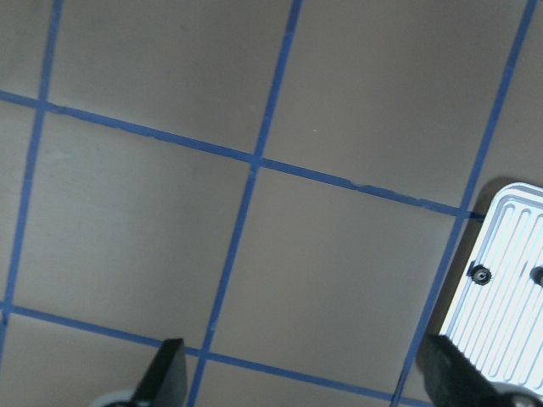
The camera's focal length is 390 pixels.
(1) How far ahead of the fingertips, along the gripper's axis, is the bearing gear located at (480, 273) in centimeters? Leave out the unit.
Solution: 28
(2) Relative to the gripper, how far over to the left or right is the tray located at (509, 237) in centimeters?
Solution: right by 26
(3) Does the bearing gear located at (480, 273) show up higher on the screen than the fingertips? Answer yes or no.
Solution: Yes.
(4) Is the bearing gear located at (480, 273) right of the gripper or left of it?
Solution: right
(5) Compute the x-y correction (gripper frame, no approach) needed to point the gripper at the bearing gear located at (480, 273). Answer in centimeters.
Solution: right by 22, then down by 5
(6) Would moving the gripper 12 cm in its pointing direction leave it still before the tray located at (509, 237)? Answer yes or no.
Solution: Yes.
